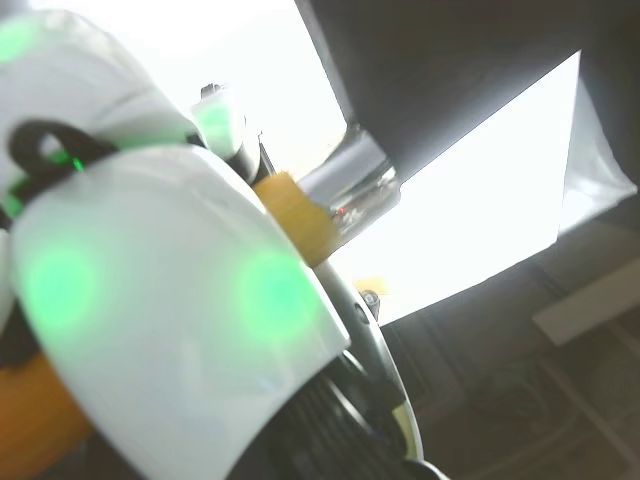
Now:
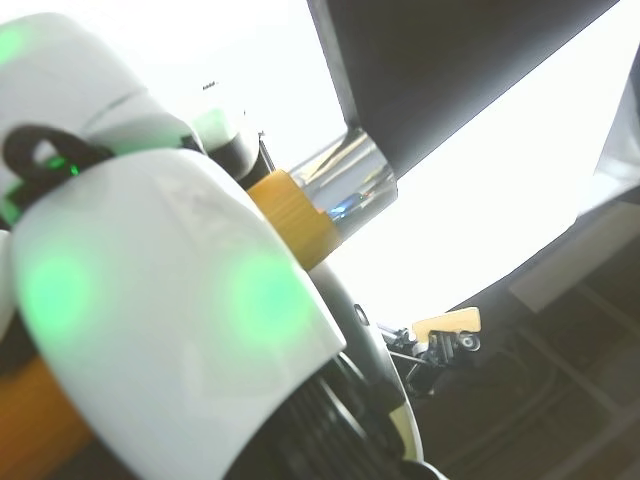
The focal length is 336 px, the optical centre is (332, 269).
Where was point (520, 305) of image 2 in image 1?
[545, 337]
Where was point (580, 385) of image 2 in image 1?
[601, 431]
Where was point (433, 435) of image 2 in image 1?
[436, 456]
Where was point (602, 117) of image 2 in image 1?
[558, 134]
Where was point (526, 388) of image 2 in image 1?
[540, 424]
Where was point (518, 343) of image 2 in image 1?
[538, 376]
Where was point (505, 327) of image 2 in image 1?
[526, 358]
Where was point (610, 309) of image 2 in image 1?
out of view
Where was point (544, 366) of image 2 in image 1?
[563, 404]
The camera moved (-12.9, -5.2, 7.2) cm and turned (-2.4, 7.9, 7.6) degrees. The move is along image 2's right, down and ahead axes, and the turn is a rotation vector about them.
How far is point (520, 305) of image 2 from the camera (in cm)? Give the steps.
In image 1: (545, 337)
Lens distortion: too large to triangulate
Estimated depth ≈ 192.5 cm
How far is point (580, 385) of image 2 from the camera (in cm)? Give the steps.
In image 1: (601, 431)
Lens distortion: too large to triangulate
Estimated depth ≈ 166.5 cm
